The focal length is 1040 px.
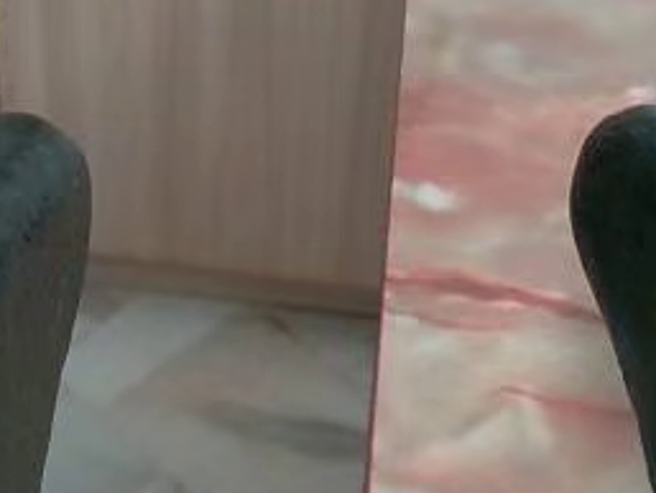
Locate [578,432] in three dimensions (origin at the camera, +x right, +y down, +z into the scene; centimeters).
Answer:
(5.9, 4.3, 25.6)

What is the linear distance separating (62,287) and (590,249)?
0.173 feet

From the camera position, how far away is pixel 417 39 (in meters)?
0.448

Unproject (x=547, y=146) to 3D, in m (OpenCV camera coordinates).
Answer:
(0.079, -0.036, 0.374)

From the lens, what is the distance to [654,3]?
0.512 metres

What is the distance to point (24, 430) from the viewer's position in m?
0.079

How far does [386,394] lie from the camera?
261 millimetres

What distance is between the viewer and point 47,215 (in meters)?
0.083

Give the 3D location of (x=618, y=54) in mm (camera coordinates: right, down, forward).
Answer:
(128, -85, 454)

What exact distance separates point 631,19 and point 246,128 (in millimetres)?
760

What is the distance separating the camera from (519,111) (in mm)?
398

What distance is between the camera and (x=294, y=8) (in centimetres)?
111.6

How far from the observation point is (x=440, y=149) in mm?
367

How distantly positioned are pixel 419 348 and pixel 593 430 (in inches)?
1.84

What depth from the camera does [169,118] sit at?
1214 millimetres
